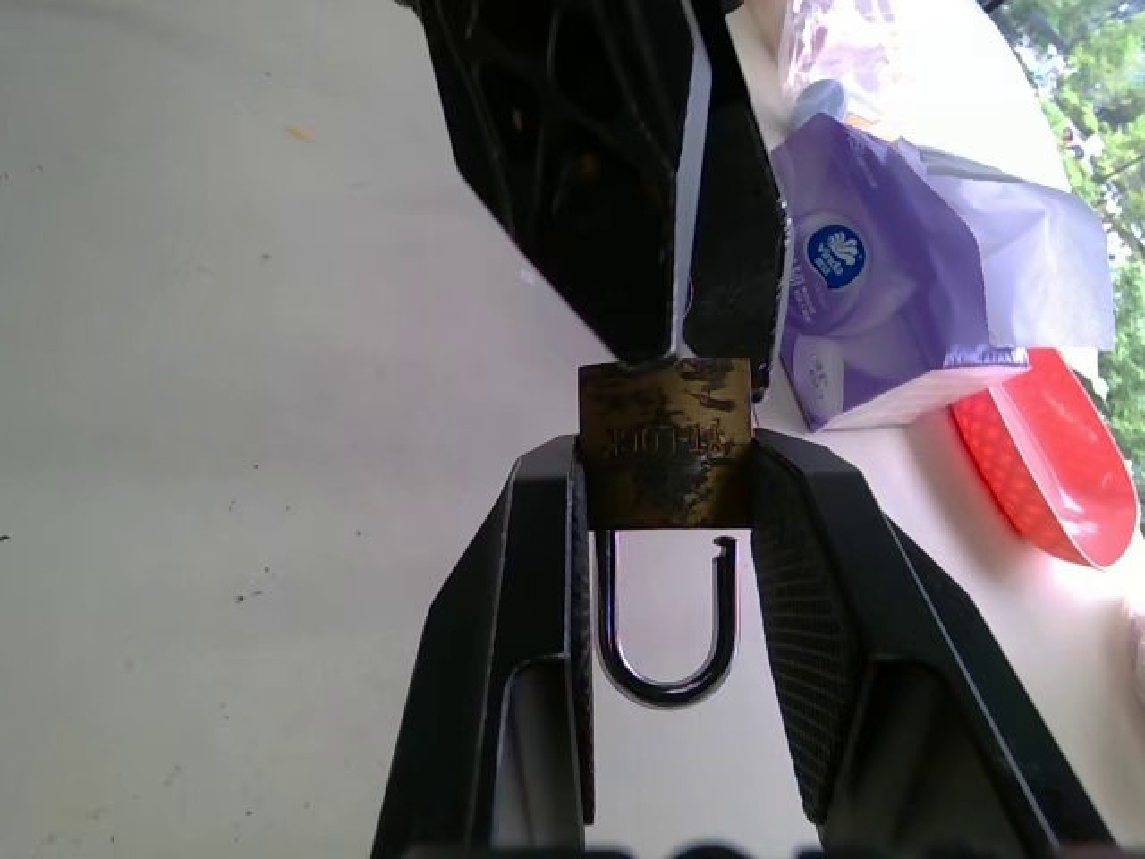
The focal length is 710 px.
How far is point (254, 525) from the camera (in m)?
0.165
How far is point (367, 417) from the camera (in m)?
0.193
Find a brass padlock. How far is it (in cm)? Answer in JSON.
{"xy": [666, 433], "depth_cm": 9.3}
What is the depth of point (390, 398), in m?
0.200
